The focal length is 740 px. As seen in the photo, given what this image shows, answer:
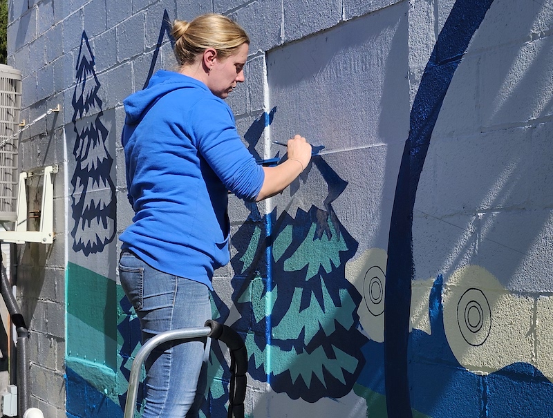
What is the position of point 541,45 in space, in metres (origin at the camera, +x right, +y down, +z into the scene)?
(0.79, -0.49, 2.21)

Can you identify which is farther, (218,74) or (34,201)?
(34,201)

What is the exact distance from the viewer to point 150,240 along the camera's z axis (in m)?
2.29

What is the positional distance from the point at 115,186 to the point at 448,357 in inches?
110

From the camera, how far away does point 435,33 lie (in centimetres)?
255

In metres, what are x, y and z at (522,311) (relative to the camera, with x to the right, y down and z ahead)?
(0.74, 0.31, 2.23)

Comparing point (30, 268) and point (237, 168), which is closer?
point (237, 168)

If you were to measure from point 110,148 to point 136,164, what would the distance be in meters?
2.46

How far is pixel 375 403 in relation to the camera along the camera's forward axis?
109 inches

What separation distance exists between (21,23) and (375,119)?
14.4 ft

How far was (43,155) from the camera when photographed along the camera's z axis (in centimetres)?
574

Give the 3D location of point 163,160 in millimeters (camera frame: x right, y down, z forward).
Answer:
(-352, -151, 2316)

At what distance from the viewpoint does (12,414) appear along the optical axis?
5.75 meters

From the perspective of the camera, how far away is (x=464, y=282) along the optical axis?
241 centimetres

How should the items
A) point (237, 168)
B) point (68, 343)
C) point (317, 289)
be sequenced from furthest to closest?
1. point (68, 343)
2. point (317, 289)
3. point (237, 168)

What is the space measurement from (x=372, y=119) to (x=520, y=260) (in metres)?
0.86

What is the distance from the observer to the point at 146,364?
228cm

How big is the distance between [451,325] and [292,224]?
100 centimetres

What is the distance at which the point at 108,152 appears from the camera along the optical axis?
15.8 ft

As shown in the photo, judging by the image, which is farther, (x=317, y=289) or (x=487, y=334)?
(x=317, y=289)

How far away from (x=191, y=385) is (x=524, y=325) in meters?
1.02

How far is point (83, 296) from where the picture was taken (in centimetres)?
507

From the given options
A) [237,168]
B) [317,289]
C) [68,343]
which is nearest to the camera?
[237,168]
